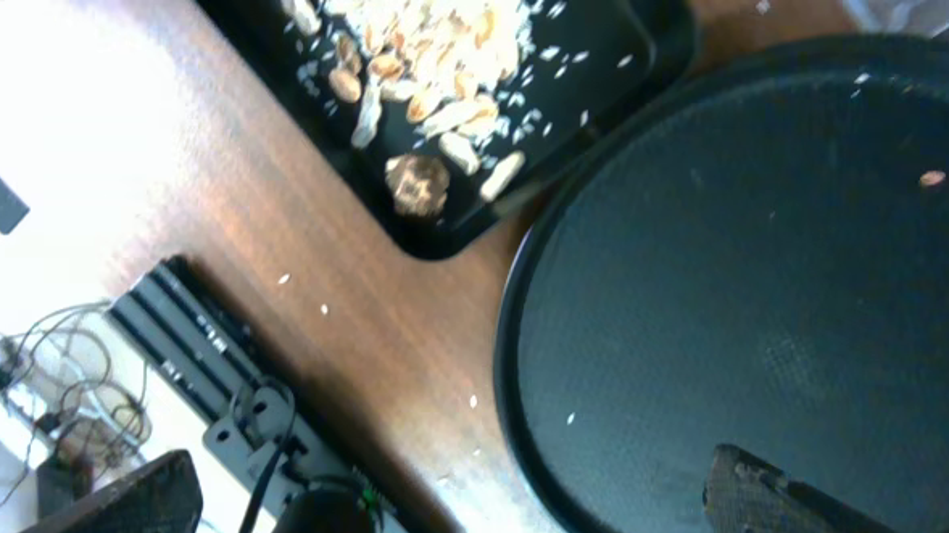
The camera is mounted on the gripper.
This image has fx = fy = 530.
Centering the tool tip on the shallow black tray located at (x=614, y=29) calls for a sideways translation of 8.7 centimetres right.
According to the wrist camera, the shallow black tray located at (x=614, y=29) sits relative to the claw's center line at 7.6 centimetres up.
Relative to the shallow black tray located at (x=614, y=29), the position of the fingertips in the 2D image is lower.
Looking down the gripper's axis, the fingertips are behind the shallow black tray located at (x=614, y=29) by 25.1 centimetres.
